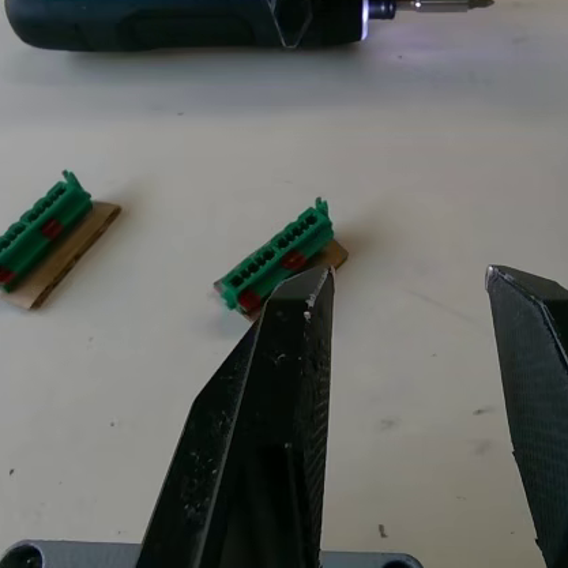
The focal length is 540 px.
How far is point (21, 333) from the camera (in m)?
0.18
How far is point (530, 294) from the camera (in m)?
0.08
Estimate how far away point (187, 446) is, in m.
0.06
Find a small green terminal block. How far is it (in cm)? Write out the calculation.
Position in the image: (14, 254)
Edge pixels: (20, 219), (49, 249)
Size in pixels = √((49 − 20)² + (249 − 219)²) = 42 px
Physical size ≈ 1.4 cm
Distance = focal length × physical size ÷ size in pixels = 540 × 1.4 ÷ 42 = 18.0 cm
